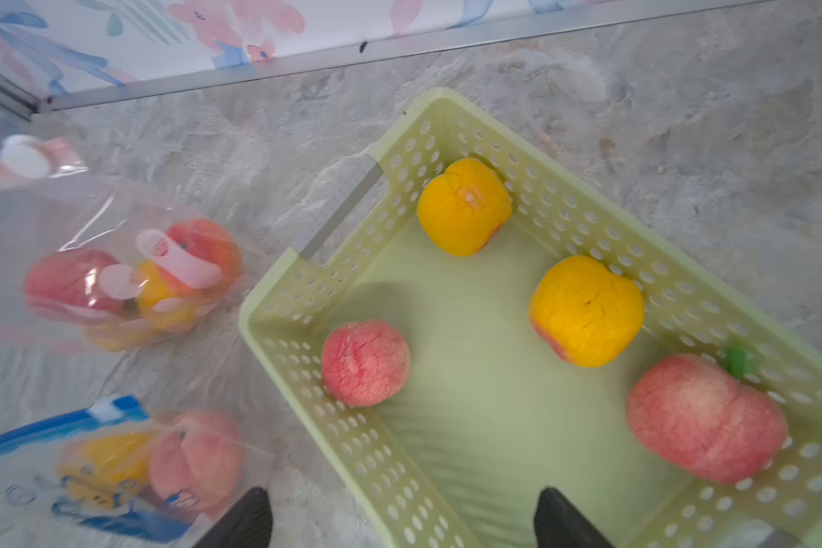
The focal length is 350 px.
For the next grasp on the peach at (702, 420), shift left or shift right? Right
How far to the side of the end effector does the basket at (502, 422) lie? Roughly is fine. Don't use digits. Three inches to the right
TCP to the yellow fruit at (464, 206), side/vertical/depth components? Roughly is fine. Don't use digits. Two inches to the right, one inch up, seven inches forward
